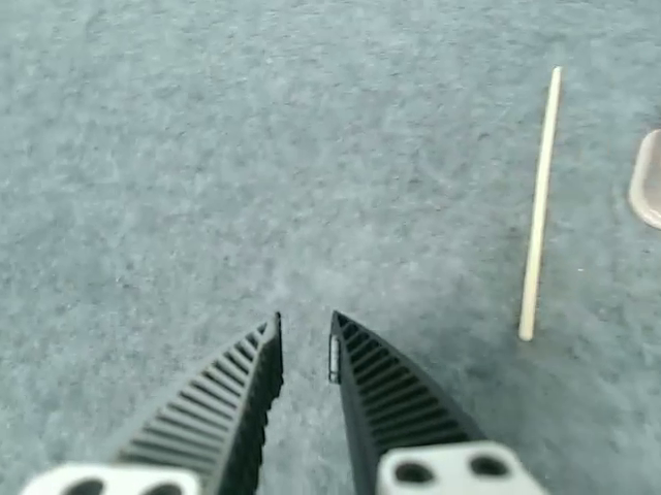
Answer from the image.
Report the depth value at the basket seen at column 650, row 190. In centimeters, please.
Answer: 24.1
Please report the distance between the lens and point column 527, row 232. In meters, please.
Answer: 0.232
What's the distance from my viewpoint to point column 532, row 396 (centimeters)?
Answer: 19.9
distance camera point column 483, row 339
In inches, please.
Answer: 8.3
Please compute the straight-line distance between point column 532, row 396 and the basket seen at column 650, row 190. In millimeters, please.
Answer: 129
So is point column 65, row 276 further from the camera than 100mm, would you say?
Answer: Yes
